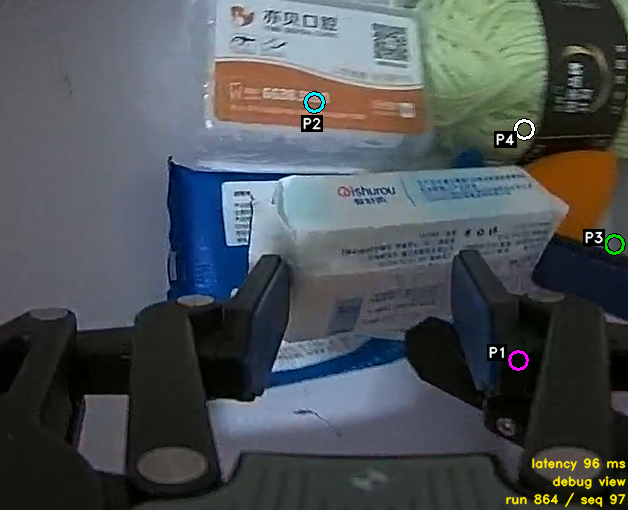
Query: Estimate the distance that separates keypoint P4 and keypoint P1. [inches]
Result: 6.0 in
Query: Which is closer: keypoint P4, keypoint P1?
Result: Keypoint P1
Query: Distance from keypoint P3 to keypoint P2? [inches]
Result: 6.5 in
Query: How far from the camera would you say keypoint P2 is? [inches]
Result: 9.0 in
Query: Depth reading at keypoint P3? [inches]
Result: 11.8 in
